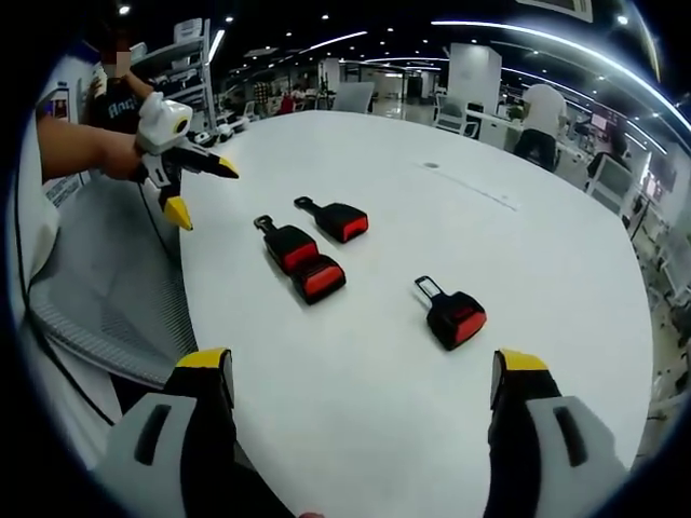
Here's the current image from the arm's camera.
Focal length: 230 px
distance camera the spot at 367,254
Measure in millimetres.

315 mm, roughly.

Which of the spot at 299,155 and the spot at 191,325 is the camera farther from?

Farther: the spot at 299,155

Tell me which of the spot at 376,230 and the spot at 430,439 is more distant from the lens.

I think the spot at 376,230.

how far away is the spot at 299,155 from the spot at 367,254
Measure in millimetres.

Straight line: 496 mm.

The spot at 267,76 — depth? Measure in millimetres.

It's roughly 3753 mm from the lens.

